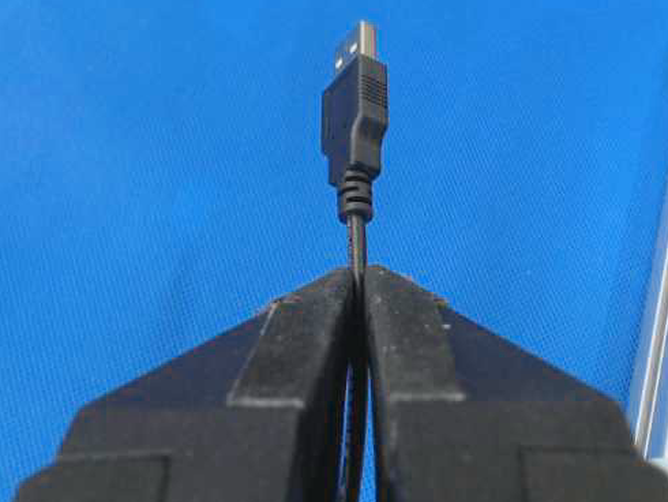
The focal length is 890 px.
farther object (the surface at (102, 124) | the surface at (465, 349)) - the surface at (102, 124)
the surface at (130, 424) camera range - 91 millimeters
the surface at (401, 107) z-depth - 283 millimeters
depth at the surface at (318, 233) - 262 millimeters
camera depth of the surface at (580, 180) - 279 millimeters
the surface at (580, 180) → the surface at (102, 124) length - 149 millimeters
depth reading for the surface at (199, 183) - 265 millimeters
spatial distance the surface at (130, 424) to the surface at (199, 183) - 179 millimeters
